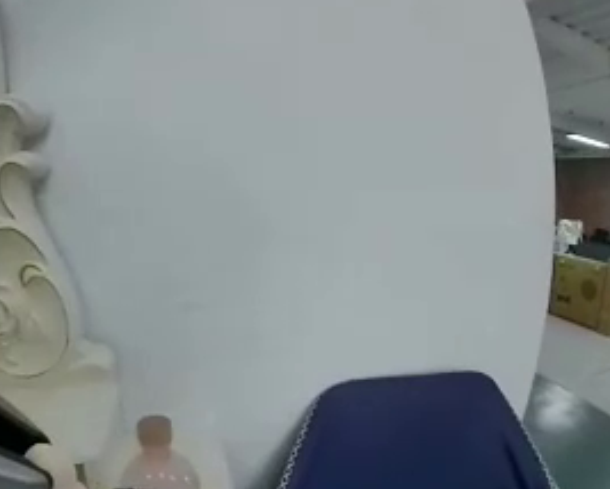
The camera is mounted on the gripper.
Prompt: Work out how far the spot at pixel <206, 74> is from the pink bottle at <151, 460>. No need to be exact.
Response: 15 inches.

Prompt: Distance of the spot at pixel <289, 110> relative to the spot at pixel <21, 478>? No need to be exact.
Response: 16 inches.

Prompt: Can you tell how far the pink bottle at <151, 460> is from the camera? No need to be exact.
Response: 9 inches.

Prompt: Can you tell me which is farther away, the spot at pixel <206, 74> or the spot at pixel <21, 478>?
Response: The spot at pixel <206, 74>.

